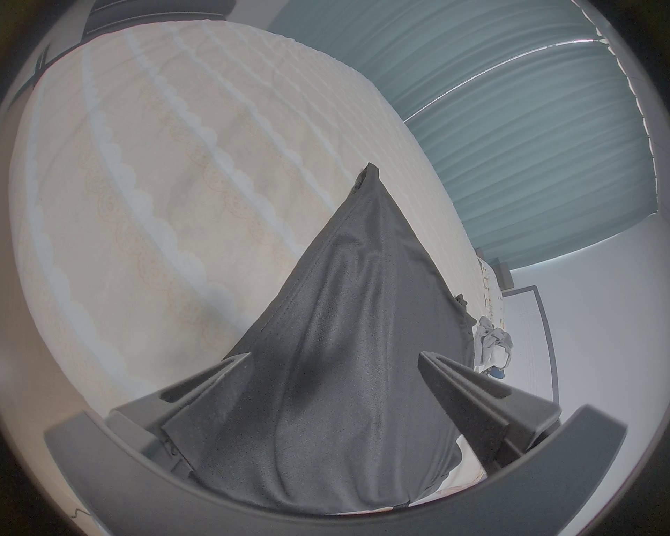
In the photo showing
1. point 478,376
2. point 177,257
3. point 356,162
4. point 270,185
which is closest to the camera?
point 478,376

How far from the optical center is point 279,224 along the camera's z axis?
152mm

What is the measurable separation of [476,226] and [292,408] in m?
1.895

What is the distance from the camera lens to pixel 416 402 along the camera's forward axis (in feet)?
0.673

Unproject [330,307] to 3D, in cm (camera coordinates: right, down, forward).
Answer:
(-0.3, 3.5, 15.9)

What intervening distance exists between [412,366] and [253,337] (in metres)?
0.209

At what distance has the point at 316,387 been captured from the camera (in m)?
0.127

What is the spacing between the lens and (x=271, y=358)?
0.374 ft

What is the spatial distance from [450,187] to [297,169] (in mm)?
1588

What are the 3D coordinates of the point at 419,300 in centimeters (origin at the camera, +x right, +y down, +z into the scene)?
(13.3, 5.0, 26.5)

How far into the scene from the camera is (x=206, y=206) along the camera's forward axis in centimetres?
11.3

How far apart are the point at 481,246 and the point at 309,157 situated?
194.8 cm

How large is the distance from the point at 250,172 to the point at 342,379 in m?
0.200

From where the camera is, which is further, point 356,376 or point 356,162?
point 356,162

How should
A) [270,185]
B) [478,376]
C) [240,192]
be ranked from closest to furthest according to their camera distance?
[478,376] → [240,192] → [270,185]

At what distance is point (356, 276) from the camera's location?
19.0cm

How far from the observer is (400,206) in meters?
0.340

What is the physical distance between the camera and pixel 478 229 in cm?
137.7

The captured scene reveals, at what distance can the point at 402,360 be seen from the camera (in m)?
0.204

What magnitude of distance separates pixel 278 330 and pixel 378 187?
9.49 inches

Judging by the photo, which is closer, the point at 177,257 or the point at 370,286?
the point at 177,257

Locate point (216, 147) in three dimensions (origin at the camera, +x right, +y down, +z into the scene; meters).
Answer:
(-0.102, -0.105, 0.123)

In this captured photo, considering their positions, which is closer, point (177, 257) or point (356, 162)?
point (177, 257)
